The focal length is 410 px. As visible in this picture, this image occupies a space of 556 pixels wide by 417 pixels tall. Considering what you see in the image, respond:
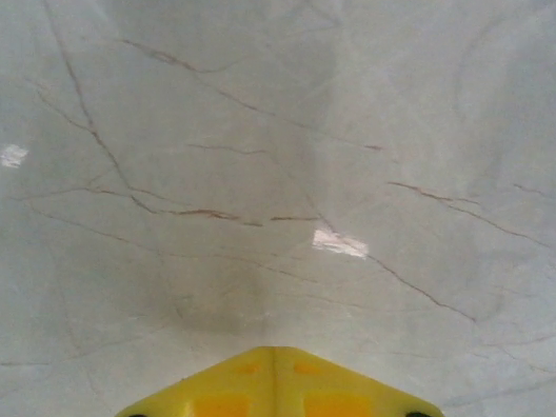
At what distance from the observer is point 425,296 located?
10.2 cm

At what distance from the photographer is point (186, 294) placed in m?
0.089

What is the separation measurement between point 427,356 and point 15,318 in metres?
0.104

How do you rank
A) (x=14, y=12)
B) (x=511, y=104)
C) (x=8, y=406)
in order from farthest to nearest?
1. (x=8, y=406)
2. (x=511, y=104)
3. (x=14, y=12)

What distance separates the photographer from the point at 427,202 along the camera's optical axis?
0.282 ft

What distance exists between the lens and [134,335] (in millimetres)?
93

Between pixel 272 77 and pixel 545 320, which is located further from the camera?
pixel 545 320

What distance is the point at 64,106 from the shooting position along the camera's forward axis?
2.49 inches

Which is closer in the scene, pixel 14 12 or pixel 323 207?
pixel 14 12

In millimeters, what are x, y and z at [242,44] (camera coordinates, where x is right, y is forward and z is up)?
(-5, 63, 25)

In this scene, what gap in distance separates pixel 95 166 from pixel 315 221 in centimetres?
4.2

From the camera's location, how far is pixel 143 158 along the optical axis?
0.070m

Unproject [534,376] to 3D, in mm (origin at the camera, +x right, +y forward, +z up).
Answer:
(83, 134, -55)

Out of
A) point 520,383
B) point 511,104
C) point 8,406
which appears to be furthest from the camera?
point 520,383

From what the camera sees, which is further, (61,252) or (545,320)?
(545,320)

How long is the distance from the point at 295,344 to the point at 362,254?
0.103 feet

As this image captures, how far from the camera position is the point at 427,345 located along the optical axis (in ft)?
0.374

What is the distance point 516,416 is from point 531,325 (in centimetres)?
5.3

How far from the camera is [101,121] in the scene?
6.6 cm

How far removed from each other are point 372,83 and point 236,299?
53 millimetres

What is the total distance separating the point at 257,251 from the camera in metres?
0.085

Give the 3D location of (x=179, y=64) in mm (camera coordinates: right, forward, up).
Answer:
(-15, 63, 22)
